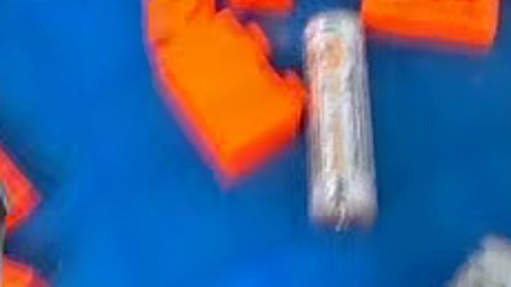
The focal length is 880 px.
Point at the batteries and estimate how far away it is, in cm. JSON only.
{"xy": [341, 116], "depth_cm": 19.2}
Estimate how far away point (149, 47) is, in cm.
21.0
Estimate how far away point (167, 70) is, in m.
0.199
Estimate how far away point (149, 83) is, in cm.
20.7
